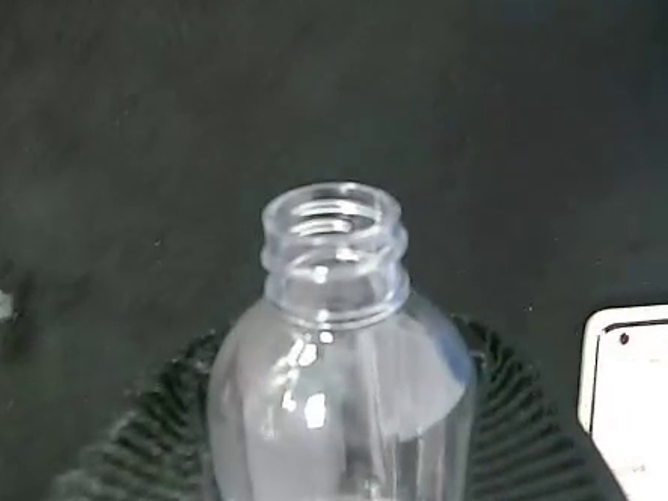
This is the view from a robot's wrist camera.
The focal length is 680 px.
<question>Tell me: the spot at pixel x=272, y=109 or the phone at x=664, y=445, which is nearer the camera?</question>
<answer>spot at pixel x=272, y=109</answer>
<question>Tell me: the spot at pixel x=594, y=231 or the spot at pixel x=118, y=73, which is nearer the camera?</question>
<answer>spot at pixel x=118, y=73</answer>
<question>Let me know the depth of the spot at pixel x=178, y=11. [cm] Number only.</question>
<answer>21.1</answer>
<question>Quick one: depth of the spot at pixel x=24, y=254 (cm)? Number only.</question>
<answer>21.8</answer>
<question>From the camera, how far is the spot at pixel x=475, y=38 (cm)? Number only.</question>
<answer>22.7</answer>
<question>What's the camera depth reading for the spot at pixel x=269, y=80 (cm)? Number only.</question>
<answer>22.0</answer>
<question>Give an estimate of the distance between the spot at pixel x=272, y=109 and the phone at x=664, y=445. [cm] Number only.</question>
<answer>20.5</answer>
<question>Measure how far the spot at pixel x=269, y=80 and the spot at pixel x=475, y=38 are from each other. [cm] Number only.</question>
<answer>7.0</answer>
